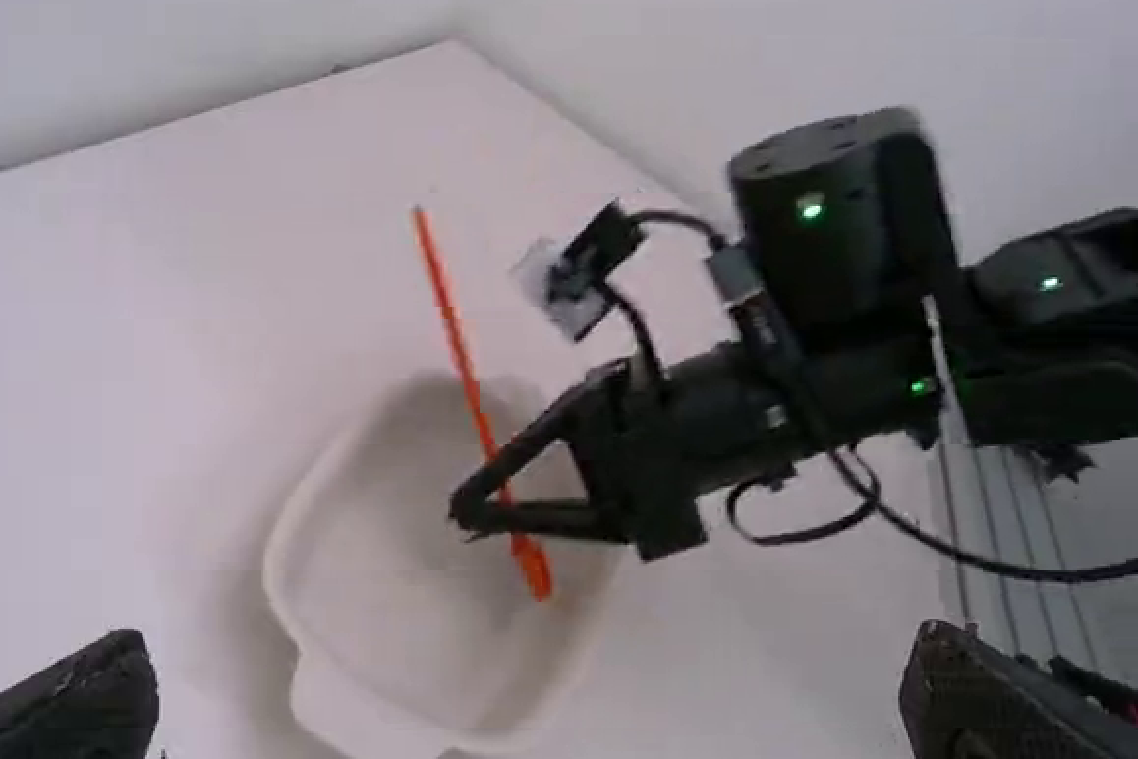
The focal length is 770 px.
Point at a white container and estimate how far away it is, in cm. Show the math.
Location: (429, 655)
Edge pixels: (303, 478), (545, 720)
Size in pixels = sqrt((545 - 303)**2 + (720 - 478)**2) = 342 px
True size ~ 14.5 cm
Distance from the camera = focal length * true size / size in pixels = 770 * 14.5 / 342 = 32.6 cm
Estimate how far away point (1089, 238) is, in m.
0.276
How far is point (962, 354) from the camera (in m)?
0.274
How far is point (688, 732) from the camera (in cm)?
39.0
